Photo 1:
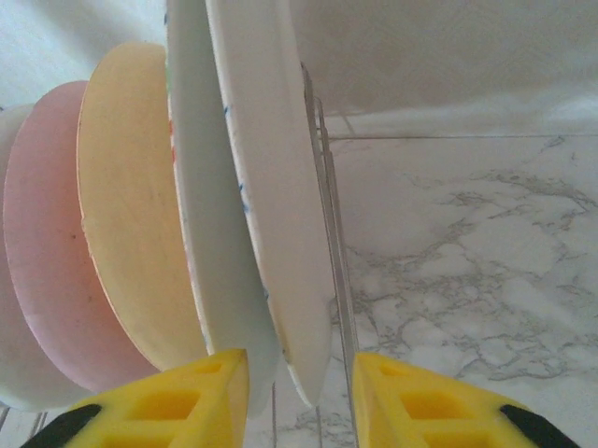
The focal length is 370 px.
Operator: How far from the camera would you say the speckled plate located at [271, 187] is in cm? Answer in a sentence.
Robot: The camera is separated from the speckled plate located at [271, 187] by 9 centimetres.
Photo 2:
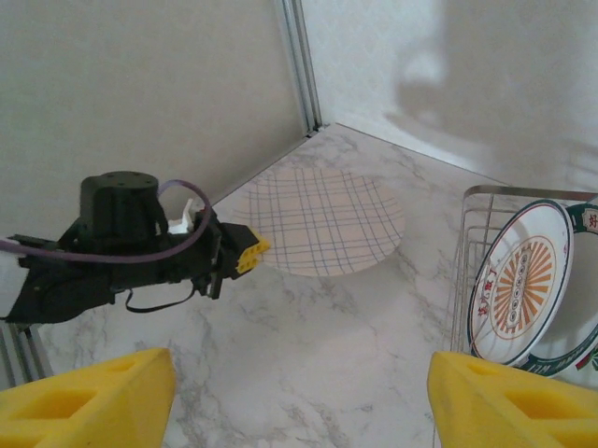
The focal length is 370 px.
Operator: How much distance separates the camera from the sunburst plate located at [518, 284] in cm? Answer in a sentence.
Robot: The image puts the sunburst plate located at [518, 284] at a depth of 38 centimetres.
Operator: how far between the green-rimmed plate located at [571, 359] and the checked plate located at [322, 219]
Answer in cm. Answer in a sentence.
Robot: The vector from the green-rimmed plate located at [571, 359] to the checked plate located at [322, 219] has a length of 34 centimetres.
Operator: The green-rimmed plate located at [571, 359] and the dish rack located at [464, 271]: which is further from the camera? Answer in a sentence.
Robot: Of the green-rimmed plate located at [571, 359] and the dish rack located at [464, 271], the camera is farther from the dish rack.
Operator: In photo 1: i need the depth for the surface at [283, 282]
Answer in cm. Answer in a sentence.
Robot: From where the picture was taken, the surface at [283, 282] is about 9 centimetres away.
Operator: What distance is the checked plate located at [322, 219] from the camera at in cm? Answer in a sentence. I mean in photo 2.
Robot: Along the camera's viewing axis, the checked plate located at [322, 219] is 55 centimetres out.
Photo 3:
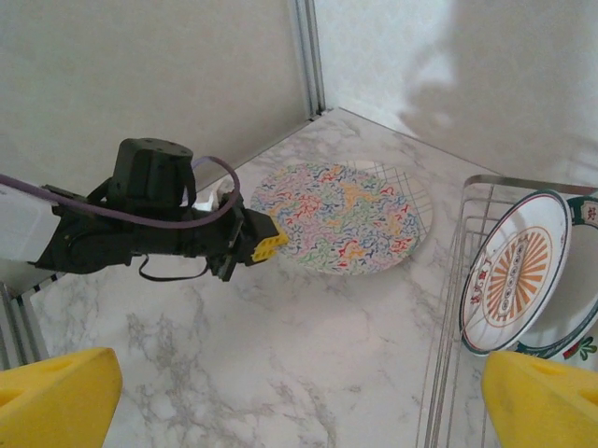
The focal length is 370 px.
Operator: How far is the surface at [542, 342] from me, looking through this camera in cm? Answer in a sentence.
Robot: The surface at [542, 342] has a depth from the camera of 33 centimetres.
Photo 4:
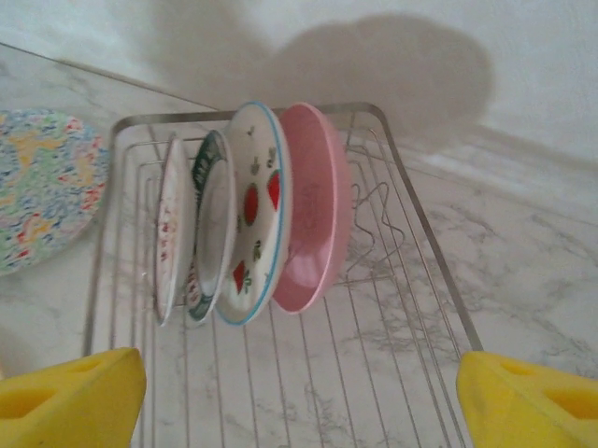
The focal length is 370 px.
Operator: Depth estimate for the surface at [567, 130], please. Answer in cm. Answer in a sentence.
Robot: The surface at [567, 130] appears at a camera distance of 41 centimetres.
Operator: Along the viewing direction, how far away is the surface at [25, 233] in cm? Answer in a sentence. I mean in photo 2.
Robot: Measured from the camera, the surface at [25, 233] is 59 centimetres away.
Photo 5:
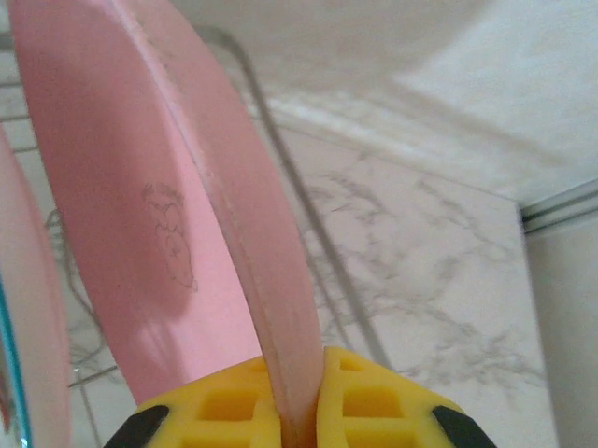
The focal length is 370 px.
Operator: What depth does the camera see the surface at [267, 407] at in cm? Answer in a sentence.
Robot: From the look of it, the surface at [267, 407] is 6 centimetres from the camera.
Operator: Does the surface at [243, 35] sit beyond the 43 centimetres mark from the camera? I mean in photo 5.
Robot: No.
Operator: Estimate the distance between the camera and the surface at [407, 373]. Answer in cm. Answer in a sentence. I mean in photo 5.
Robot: The image puts the surface at [407, 373] at a depth of 36 centimetres.
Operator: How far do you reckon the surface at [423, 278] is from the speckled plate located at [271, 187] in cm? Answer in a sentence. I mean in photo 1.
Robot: The speckled plate located at [271, 187] lies at a distance from the surface at [423, 278] of about 20 centimetres.
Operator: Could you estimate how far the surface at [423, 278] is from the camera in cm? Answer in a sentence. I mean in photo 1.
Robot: The scene depth at the surface at [423, 278] is 26 centimetres.
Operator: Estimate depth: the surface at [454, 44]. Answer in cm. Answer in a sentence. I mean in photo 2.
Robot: The surface at [454, 44] sits 53 centimetres from the camera.
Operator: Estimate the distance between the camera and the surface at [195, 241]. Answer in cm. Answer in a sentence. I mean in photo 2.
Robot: The depth of the surface at [195, 241] is 42 centimetres.
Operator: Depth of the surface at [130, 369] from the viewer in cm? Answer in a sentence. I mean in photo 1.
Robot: The distance from the camera to the surface at [130, 369] is 19 centimetres.
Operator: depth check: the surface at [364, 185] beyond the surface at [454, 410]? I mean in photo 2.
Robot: Yes.
